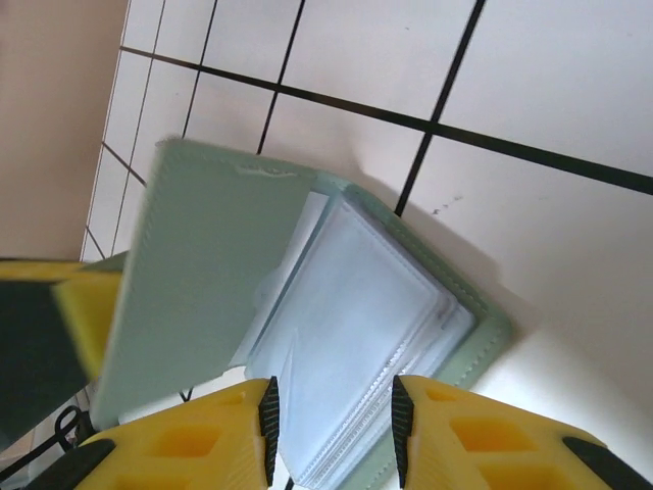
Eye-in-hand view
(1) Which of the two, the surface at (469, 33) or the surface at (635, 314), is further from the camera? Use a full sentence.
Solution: Of the surface at (469, 33) and the surface at (635, 314), the more distant from the viewpoint is the surface at (469, 33).
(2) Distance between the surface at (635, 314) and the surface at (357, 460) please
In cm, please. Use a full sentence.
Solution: From the surface at (635, 314) to the surface at (357, 460) it is 9.9cm.
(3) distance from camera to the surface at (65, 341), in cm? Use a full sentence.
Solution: The z-distance from the camera to the surface at (65, 341) is 13.4cm.
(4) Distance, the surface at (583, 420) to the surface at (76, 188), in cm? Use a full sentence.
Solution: The surface at (583, 420) and the surface at (76, 188) are 55.2cm apart.
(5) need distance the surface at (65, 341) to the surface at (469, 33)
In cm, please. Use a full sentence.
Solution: Going straight from the surface at (65, 341) to the surface at (469, 33) covers 16.8cm.
